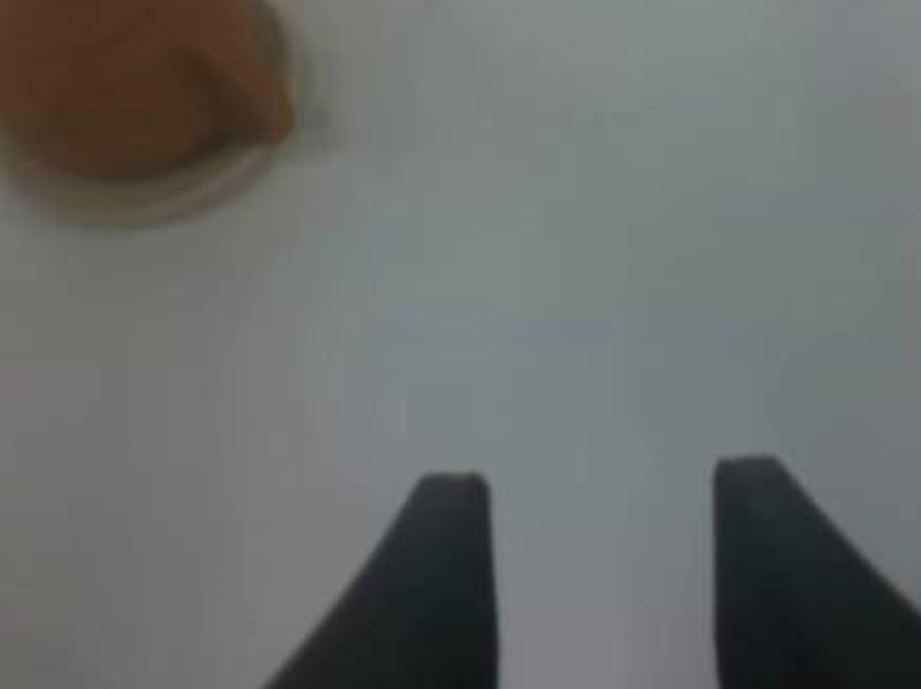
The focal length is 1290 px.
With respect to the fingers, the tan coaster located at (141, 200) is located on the left.
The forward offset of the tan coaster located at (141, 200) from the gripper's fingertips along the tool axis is 298 mm.
